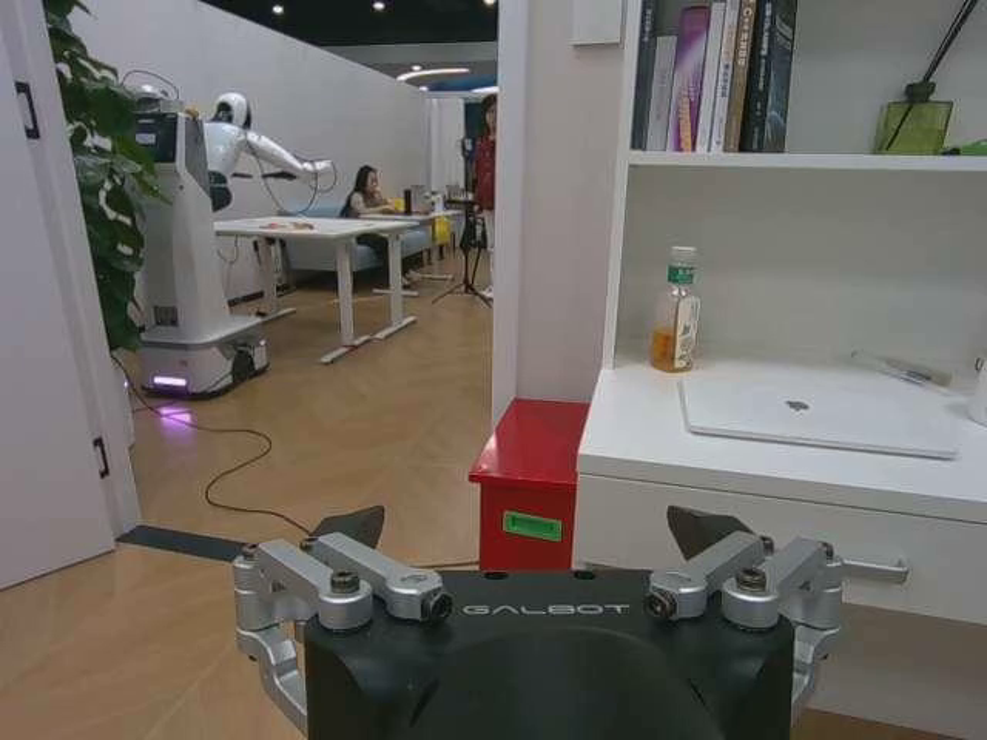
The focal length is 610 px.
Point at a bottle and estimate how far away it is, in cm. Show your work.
Pixel: (676, 322)
Endpoints: (669, 372), (685, 246)
Apparent size = √((685 - 669)² + (372 - 246)²) = 127 px
Physical size ≈ 20.2 cm
Distance = focal length × physical size / apparent size = 610 × 20.2 / 127 = 97.0 cm
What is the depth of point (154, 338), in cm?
280.1
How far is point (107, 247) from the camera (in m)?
2.060
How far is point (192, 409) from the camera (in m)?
2.775
